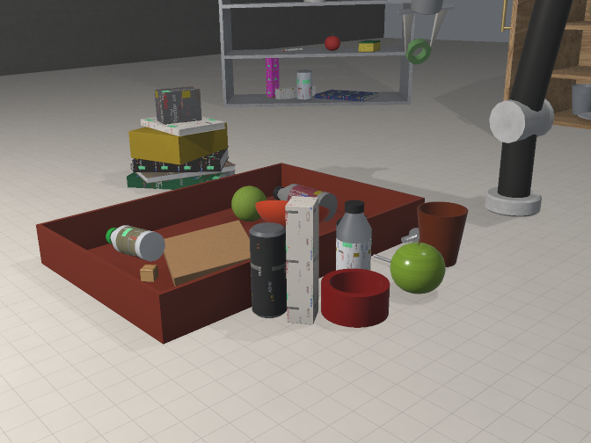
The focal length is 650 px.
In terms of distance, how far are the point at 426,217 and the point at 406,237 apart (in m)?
0.119

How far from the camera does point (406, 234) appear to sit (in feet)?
4.061

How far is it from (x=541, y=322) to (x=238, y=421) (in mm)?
474

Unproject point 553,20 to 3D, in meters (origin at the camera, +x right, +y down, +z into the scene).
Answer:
(0.479, -0.373, 1.231)

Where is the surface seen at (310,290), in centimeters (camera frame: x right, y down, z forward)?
(2.0, 9.7, 91.6)

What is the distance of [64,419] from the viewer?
72.4cm

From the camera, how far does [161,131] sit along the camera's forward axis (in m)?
1.564

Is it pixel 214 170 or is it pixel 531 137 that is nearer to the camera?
pixel 531 137

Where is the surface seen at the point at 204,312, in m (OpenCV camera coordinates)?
(-0.131, 0.131, 0.922)

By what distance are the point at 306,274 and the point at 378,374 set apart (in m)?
0.175

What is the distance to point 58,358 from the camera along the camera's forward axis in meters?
0.848

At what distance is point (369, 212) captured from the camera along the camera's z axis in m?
1.351

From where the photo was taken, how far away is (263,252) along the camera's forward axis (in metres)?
0.915

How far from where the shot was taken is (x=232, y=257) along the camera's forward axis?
1036 mm

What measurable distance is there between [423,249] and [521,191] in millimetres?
472

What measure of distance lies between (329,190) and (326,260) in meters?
0.358

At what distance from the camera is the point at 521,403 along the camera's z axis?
76.0 cm

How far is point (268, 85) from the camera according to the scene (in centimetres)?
285.8

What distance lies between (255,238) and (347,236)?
0.165 metres
